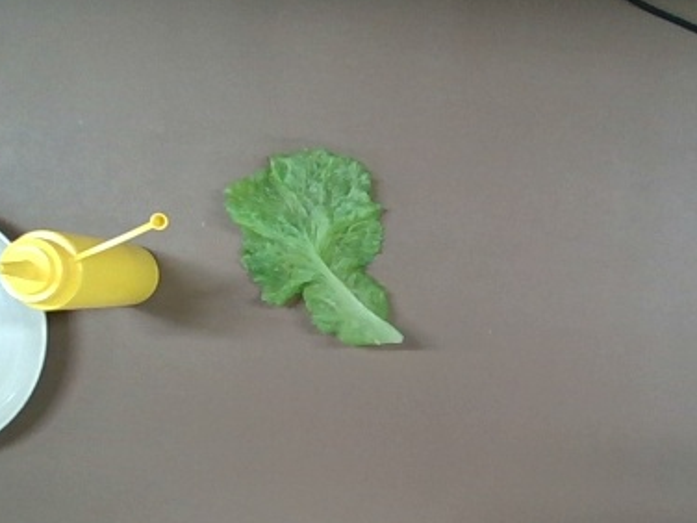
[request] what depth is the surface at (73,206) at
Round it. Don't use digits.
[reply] fifty-eight centimetres
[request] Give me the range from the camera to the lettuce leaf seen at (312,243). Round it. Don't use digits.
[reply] fifty-five centimetres
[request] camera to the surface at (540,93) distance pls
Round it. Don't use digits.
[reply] fifty-six centimetres
